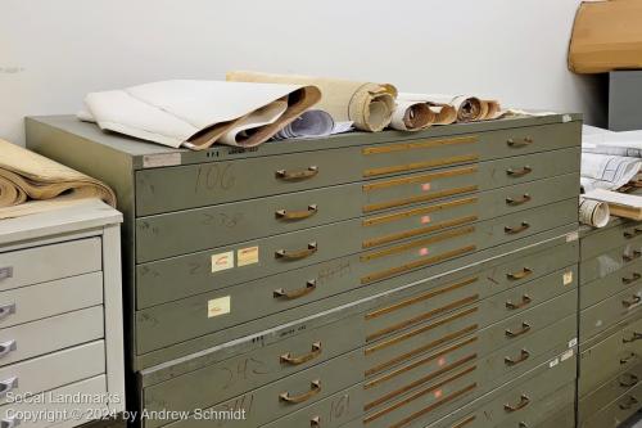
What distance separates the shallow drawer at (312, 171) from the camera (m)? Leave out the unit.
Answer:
2.48
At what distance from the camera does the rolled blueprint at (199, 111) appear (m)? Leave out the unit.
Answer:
2.37
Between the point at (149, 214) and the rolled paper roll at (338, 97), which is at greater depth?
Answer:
rolled paper roll at (338, 97)
